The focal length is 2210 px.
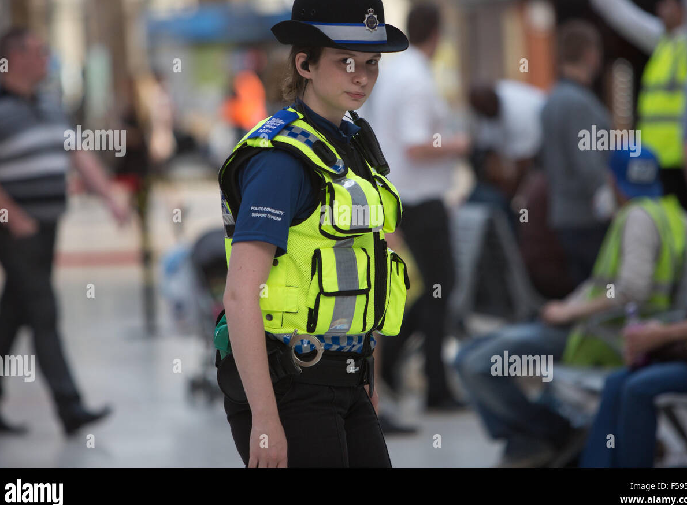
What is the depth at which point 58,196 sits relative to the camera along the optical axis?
12309 mm

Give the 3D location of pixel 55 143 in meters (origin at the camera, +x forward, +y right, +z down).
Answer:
(12.32, -1.61, -0.61)

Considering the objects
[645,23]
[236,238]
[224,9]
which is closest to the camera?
[236,238]

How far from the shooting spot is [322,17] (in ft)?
15.6

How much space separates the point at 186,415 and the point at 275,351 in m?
8.35

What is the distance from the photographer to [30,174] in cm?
1221

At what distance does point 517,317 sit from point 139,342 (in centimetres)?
565

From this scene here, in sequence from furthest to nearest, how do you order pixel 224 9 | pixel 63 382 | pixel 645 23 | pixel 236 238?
pixel 224 9 > pixel 645 23 > pixel 63 382 > pixel 236 238

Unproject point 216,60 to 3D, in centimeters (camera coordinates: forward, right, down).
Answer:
(6999, -401, -608)

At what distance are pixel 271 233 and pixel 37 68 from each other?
25.9 feet

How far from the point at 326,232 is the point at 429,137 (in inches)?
311

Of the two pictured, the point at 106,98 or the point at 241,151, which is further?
the point at 106,98

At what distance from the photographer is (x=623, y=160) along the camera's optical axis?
971cm

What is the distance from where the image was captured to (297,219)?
187 inches

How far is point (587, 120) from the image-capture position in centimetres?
1283

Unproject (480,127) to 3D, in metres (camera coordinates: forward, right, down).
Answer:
(16.06, 1.00, -0.90)

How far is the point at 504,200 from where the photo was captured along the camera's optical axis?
15.4 metres

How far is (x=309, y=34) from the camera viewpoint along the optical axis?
4.73 m

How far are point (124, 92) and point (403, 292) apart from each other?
19488 mm

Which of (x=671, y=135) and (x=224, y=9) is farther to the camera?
(x=224, y=9)

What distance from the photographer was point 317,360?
4.84 m

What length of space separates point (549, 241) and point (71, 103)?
5595 cm

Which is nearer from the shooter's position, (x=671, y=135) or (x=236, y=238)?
(x=236, y=238)
